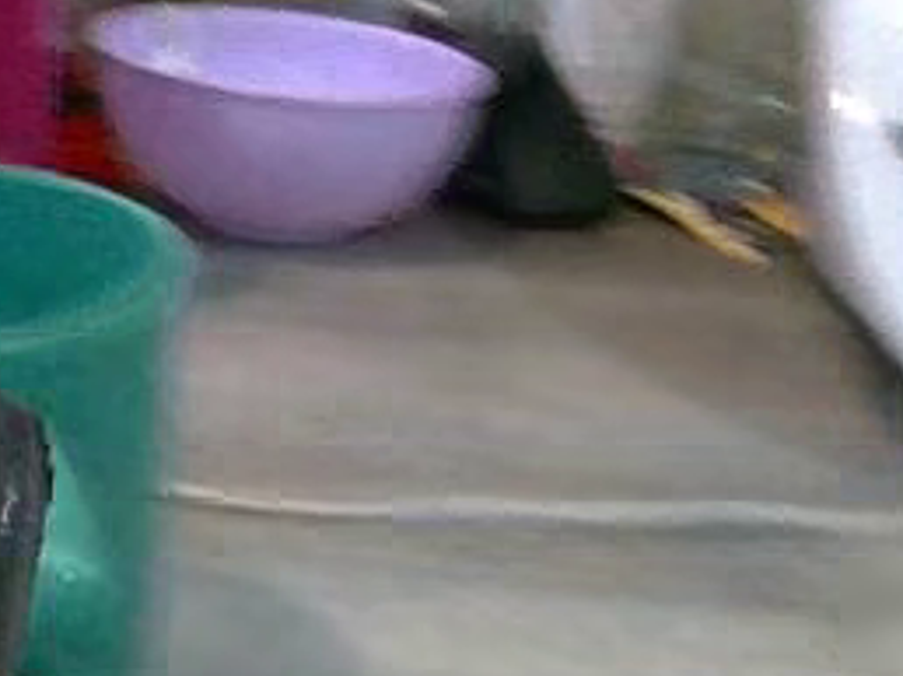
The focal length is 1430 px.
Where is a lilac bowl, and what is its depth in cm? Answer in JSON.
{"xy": [295, 127], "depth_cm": 45.3}
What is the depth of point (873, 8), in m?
0.41
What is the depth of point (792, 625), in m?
0.31
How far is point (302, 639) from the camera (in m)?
0.28
